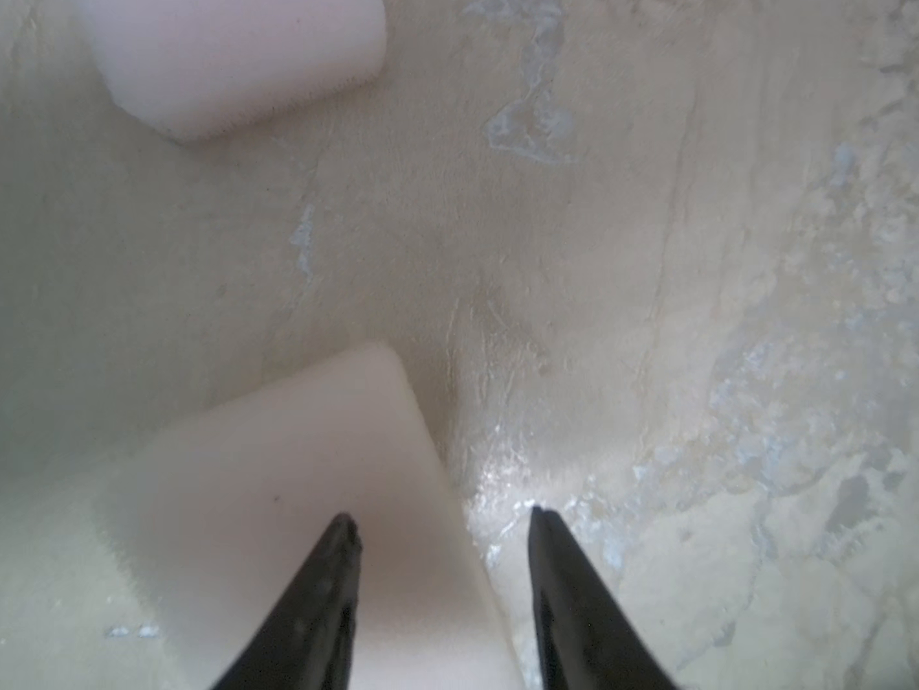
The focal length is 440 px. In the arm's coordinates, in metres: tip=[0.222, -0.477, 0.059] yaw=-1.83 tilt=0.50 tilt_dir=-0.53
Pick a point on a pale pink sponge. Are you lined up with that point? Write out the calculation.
Pale pink sponge: at (233, 16)
Going straight down, the gripper lands at: (432, 472)
Offset right in the picture ≈ -0.046 m
Offset up in the picture ≈ 0.109 m
Picture right, in the arm's axes = (cos(yaw), sin(yaw)) = (cos(-1.83), sin(-1.83)) = (-0.256, -0.967)
Picture up, in the arm's axes = (-sin(yaw), cos(yaw)) = (0.967, -0.256)
Move = offset right × picture right + offset up × picture up = -0.046 × (-0.256, -0.967) + 0.109 × (0.967, -0.256) = (0.117, 0.017) m
New position = tip + move = (0.222, -0.477) + (0.117, 0.017) = (0.339, -0.460) m
Distance to move = √(0.117² + 0.017²) = 0.118 m
Lined up (within 0.02 m)? 0.118 ≥ 0.02, so no
